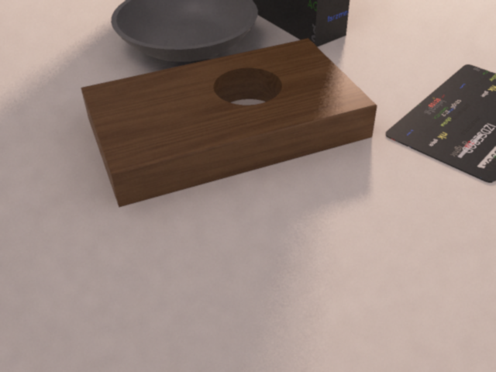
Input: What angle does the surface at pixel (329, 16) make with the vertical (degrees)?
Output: 0
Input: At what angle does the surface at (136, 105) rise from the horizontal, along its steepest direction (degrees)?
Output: 0
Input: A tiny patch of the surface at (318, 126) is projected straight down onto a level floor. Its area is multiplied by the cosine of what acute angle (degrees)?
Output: 90
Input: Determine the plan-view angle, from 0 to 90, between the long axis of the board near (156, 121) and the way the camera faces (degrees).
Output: 69
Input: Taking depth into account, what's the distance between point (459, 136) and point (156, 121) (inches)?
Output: 6
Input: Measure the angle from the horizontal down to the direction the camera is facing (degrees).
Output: 42
